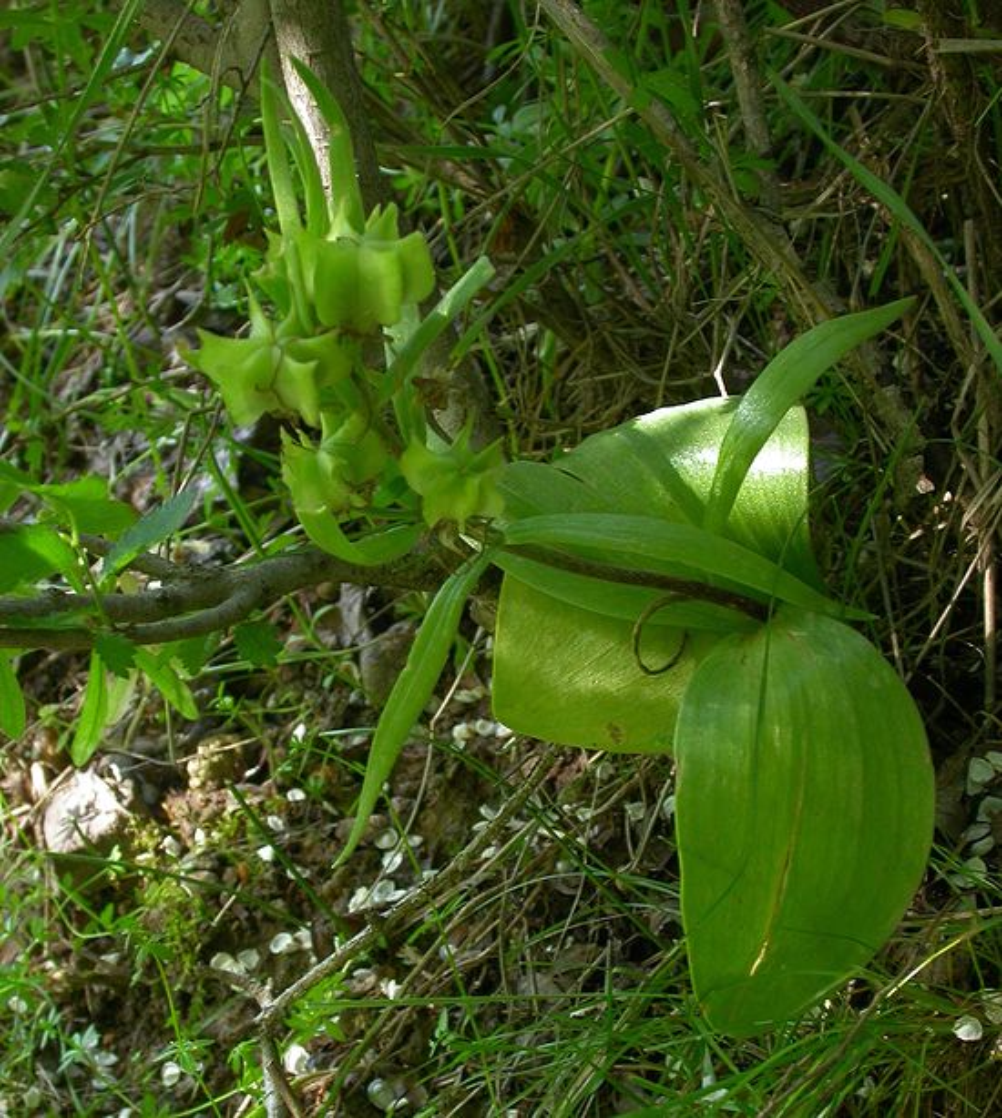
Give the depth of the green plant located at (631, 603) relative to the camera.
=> Looks like 549 mm.
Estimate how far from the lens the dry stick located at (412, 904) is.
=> That's 645 mm.
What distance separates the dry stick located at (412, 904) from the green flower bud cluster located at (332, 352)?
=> Roughly 235 mm.
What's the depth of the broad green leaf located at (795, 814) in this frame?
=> About 512 mm from the camera.
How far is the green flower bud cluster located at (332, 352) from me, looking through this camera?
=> It's about 463 mm away.
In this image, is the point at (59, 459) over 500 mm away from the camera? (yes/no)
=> yes
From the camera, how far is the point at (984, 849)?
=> The point at (984, 849) sits about 613 mm away.
